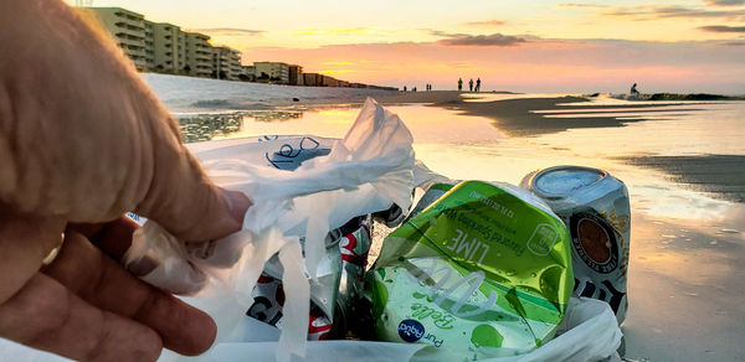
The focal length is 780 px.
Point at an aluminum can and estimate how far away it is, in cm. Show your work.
Pixel: (591, 228)
Edge pixels: (566, 166), (625, 317)
Span in the image = sqrt((625 - 566)^2 + (317 - 166)^2) = 162 px
Physical span: about 10.1 cm
Depth = focal length * physical span / span in the image = 780 * 10.1 / 162 = 48.6 cm
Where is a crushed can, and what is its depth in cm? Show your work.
Pixel: (472, 273)
Edge pixels: (368, 298), (569, 248)
Span in the image = sqrt((569 - 368)^2 + (298 - 248)^2) = 207 px
Physical span: about 11.4 cm
Depth = focal length * physical span / span in the image = 780 * 11.4 / 207 = 43.0 cm
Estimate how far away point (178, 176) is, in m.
0.291
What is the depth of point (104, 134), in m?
0.264
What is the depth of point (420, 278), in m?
0.432
